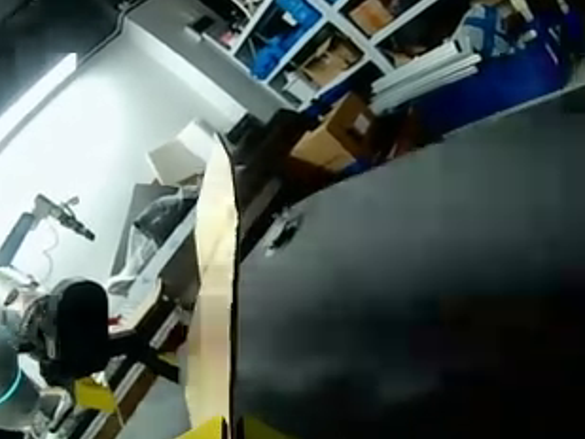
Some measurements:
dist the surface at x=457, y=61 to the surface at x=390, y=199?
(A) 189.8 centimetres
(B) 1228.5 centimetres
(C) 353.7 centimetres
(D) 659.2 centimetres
(A) 189.8 centimetres
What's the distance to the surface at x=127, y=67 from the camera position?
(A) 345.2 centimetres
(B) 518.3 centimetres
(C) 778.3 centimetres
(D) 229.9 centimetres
(A) 345.2 centimetres
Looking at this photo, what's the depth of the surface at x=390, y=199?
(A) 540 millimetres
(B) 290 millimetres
(A) 540 millimetres
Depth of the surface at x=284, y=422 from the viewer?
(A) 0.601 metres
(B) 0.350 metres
(B) 0.350 metres
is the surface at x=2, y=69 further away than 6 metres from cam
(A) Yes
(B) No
(B) No
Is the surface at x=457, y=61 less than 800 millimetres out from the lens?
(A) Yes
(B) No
(B) No
